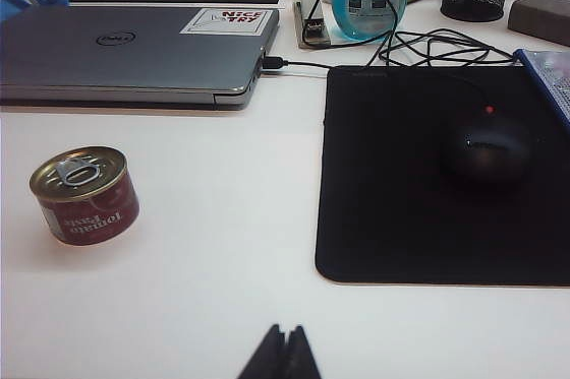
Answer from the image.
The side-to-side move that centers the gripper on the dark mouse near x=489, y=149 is 0.11 m right.
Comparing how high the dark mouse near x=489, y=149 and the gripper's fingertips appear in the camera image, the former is higher.
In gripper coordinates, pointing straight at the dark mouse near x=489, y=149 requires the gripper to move down.
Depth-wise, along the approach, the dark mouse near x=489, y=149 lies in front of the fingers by 0.22 m.
